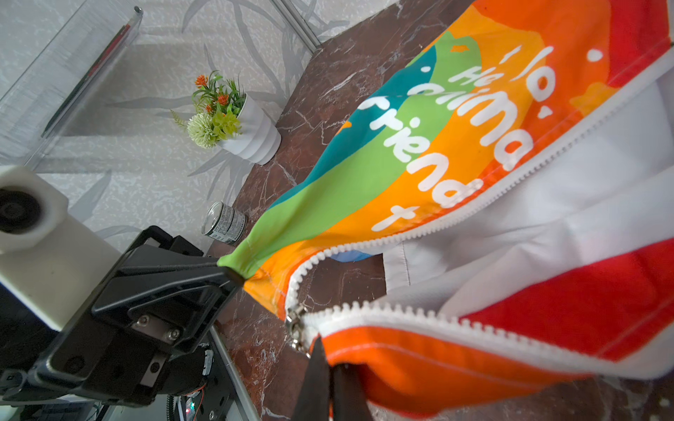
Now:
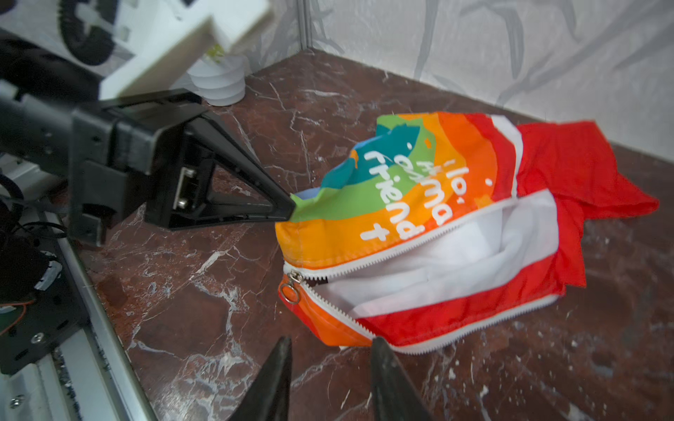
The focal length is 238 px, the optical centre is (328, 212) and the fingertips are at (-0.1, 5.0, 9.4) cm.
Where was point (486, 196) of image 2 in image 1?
[596, 85]
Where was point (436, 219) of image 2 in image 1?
[503, 161]
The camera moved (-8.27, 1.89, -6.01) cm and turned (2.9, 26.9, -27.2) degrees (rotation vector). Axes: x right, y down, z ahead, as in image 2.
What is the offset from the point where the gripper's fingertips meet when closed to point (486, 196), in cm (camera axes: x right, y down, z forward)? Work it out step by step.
Match in image 1: (596, 85)
Lens distortion: small
Corrected for the turn = (596, 85) rotated by (-2.9, -26.9, 27.2) degrees = (437, 208)
Parallax in x = 437 - 486 = -49 px
Pixels from centre = 437 - 328 = 109 px
Depth = (focal length * move right - pixels from centre * move ahead) / parallax = (238 * (-8.27) - 109 * (-6.01)) / (-49) = (-1968.26 - (-655.09)) / (-49) = -1313.17 / (-49) = 26.8 cm
Right of the camera: about 17.9 cm
Down from the camera: about -1.7 cm
From the fingertips = (right, down, depth) - fingertips = (17.9, -1.7, 26.8) - (-0.1, 5.0, 9.4) = (18.0, -6.7, 17.4) cm
Would the fingertips close on that exact spot? no
